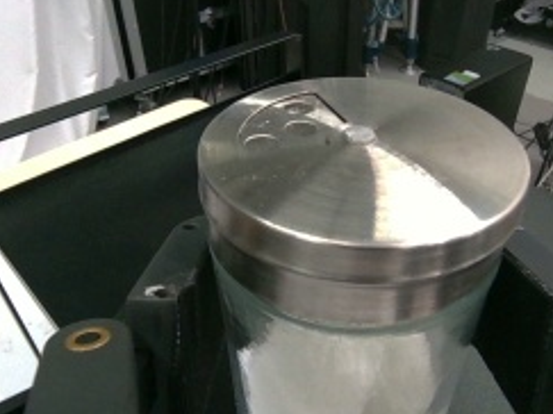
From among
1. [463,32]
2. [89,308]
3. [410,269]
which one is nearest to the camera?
[410,269]

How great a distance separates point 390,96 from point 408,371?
0.122 feet

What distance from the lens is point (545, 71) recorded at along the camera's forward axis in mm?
2411

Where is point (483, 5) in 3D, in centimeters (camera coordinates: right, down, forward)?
(91.3, -88.7, 215.6)

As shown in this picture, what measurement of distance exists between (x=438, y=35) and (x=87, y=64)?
4.907 ft

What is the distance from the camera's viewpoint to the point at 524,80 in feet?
5.360

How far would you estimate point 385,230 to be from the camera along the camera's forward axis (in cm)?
4.9

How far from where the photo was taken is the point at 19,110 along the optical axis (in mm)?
1581

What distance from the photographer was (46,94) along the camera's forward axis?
5.356 feet

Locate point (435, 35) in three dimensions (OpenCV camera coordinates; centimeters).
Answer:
(72.8, -78.2, 224.1)

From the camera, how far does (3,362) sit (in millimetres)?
340

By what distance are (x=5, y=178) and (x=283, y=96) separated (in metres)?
0.560

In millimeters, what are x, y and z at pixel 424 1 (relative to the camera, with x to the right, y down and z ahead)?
(678, -941, 2254)

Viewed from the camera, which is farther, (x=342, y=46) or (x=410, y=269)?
(x=342, y=46)

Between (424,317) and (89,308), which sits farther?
(89,308)

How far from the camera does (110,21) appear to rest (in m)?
1.759

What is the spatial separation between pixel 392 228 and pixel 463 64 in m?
1.684

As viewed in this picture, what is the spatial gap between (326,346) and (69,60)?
1.798 metres

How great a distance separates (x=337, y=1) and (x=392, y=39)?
2.101 ft

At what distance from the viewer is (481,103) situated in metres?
1.511

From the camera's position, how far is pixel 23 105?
1582mm

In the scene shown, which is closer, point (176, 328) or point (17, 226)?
point (176, 328)

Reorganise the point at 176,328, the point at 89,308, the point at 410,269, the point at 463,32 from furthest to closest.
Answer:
1. the point at 463,32
2. the point at 89,308
3. the point at 176,328
4. the point at 410,269
